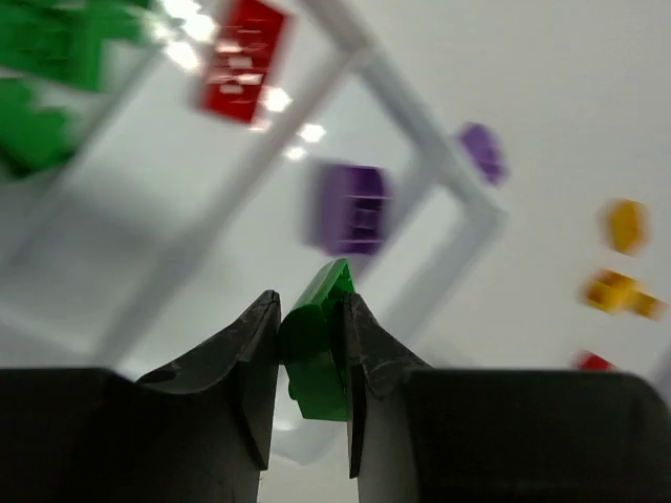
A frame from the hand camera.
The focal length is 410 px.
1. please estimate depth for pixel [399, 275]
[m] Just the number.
0.362
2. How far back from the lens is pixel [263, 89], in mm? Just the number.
231
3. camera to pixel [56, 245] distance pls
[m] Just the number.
0.233
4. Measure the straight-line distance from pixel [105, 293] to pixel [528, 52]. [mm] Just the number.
370
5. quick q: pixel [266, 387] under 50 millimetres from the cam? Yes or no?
No
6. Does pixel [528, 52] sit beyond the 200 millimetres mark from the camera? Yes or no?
Yes
